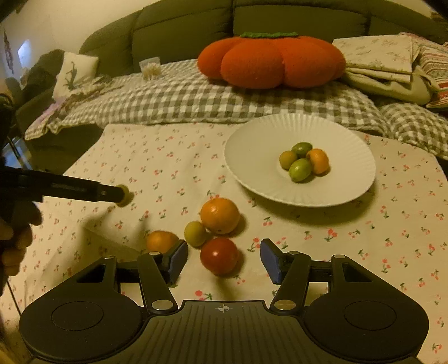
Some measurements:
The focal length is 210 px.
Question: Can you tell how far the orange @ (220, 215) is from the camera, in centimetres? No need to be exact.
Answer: Looks like 21 centimetres.

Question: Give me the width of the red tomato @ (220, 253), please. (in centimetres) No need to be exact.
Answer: About 4 centimetres.

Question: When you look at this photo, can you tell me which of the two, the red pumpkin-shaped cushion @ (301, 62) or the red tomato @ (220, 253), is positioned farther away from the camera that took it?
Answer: It would be the red pumpkin-shaped cushion.

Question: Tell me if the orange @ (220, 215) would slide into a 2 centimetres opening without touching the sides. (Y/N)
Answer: N.

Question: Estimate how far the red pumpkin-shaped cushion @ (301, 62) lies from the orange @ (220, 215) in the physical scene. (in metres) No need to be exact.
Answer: Looks like 0.32 metres.

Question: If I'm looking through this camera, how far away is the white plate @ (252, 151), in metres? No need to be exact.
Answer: Estimated at 0.30 metres.

